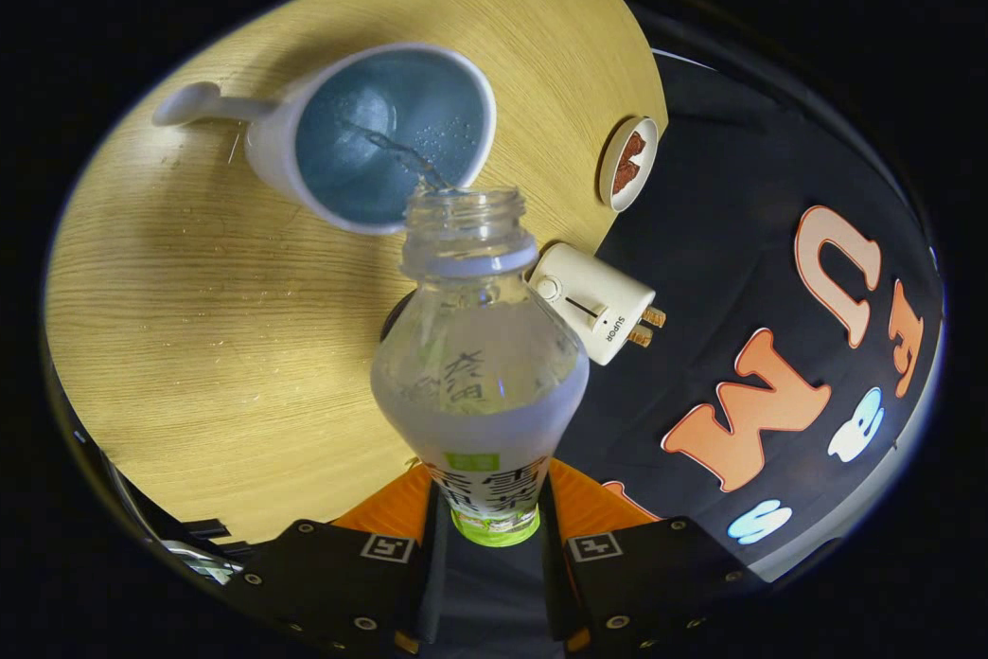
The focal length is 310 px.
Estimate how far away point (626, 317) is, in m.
0.35
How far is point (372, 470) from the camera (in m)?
0.43
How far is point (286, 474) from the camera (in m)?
0.29
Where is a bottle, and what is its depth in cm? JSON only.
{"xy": [479, 366], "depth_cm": 6.5}
